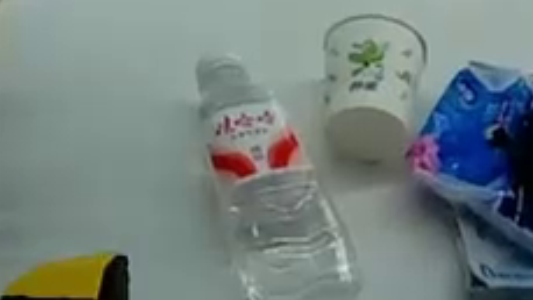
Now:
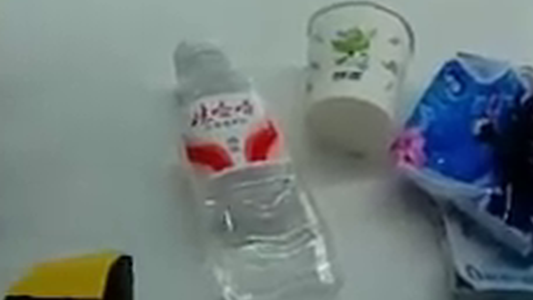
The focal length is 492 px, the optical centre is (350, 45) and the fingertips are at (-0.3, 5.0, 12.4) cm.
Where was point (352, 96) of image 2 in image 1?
[368, 106]
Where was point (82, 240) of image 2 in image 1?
[87, 243]
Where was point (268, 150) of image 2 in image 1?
[289, 157]
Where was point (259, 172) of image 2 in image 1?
[281, 178]
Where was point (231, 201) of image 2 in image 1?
[255, 206]
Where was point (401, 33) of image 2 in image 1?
[414, 45]
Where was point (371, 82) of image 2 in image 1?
[386, 92]
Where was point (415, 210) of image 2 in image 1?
[431, 214]
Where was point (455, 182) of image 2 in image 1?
[468, 186]
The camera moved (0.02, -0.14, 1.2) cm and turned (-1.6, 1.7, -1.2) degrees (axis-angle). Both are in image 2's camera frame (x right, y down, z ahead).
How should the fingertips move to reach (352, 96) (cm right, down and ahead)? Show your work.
Match in image 1: (368, 106)
Lens distortion: small
Corrected for the turn = (368, 106) rotated by (1.6, -1.7, 1.2) degrees = (352, 92)
Disparity in y = 92 - 96 = -4 px, too small to triangulate
Depth by eye ≈ 27.1 cm
Right of the camera = (x - centre x) * depth / focal length = (352 - 350) * 27.1 / 492 = 0.1 cm
Down from the camera = (y - centre y) * depth / focal length = (96 - 45) * 27.1 / 492 = 2.8 cm
Offset = (right, down, depth) - fingertips = (0.1, 2.8, 27.1) - (-0.3, 5.0, 12.4) = (0.4, -2.2, 14.7) cm
Is that point where the fingertips would close? no
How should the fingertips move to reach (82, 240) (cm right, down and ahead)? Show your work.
Match in image 1: (87, 243)
Lens distortion: too large to triangulate
Depth by eye ≈ 21.2 cm
Right of the camera ≈ -13.8 cm
Down from the camera ≈ 10.1 cm
Offset = (right, down, depth) - fingertips = (-13.8, 10.1, 21.2) - (-0.3, 5.0, 12.4) = (-13.5, 5.1, 8.8) cm
Is that point where the fingertips would close? no
